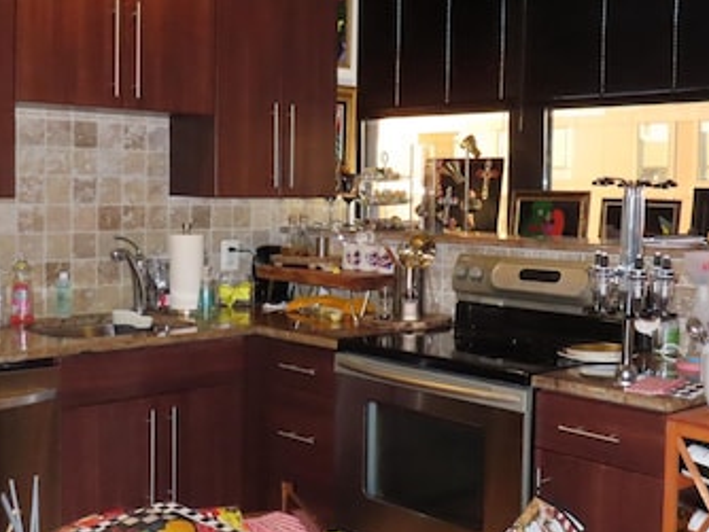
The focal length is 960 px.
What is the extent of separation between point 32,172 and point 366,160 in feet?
8.07

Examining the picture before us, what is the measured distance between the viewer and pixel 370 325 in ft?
10.8

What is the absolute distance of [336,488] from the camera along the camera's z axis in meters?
3.05

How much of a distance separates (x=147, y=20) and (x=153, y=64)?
15cm

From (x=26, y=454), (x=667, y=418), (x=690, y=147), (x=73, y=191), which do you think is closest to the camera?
(x=667, y=418)

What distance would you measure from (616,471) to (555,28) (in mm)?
2731

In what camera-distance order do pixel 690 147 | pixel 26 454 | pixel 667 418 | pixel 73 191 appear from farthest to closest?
pixel 690 147, pixel 73 191, pixel 26 454, pixel 667 418

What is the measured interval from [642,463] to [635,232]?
654mm

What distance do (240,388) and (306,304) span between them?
39cm

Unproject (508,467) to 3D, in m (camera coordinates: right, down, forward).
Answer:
(0.41, 0.53, 2.53)

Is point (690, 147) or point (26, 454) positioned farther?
point (690, 147)

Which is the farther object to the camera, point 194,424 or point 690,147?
point 690,147

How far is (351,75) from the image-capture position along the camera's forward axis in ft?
17.1

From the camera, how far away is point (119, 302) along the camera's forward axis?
3684mm

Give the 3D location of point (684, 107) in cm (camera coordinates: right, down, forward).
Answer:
(147, -71, 420)

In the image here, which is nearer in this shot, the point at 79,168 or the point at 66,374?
the point at 66,374

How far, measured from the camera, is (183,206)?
12.6ft

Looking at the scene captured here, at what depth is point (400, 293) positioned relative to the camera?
11.2 ft

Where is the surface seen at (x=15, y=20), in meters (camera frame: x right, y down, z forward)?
(-1.06, -0.77, 3.02)

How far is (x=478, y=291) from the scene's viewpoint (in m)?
3.08

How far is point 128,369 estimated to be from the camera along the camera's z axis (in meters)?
3.08

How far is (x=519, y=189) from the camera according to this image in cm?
467

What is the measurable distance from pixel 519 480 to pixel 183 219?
1890 mm
